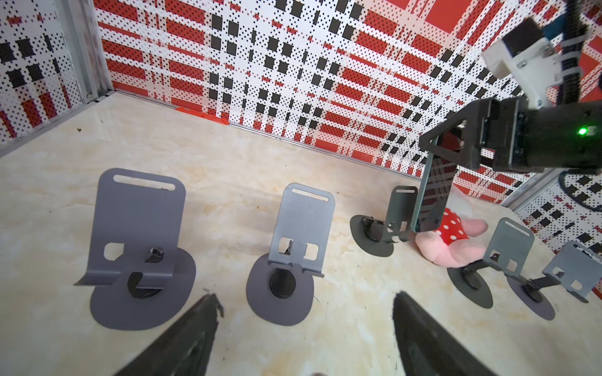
How far should the jaws open to grab the grey phone stand located at 143,284? Answer in centimeters. Return JSON. -> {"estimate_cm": 10.2}
which is deeper the grey phone stand located at 143,284 or the pink plush toy
Return JSON. -> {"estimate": "pink plush toy"}
